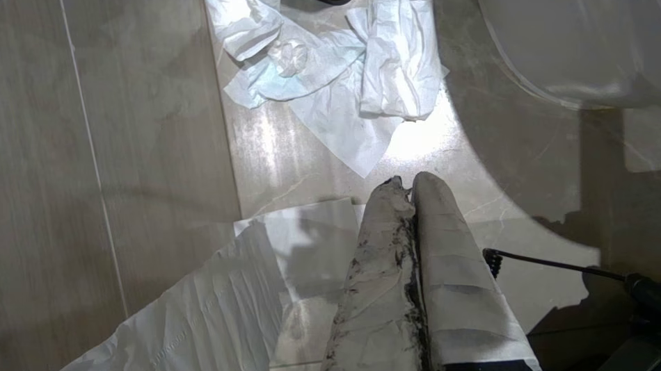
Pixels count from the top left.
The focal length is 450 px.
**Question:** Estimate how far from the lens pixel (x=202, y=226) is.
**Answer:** 51.3 centimetres

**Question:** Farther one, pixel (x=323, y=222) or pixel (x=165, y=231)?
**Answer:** pixel (x=323, y=222)

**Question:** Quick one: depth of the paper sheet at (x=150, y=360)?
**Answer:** 19.7 centimetres

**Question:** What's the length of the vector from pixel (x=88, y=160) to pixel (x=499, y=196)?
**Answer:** 48.3 centimetres

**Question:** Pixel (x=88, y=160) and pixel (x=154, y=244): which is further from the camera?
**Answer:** pixel (x=154, y=244)

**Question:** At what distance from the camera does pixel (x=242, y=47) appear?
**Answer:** 57.0 centimetres

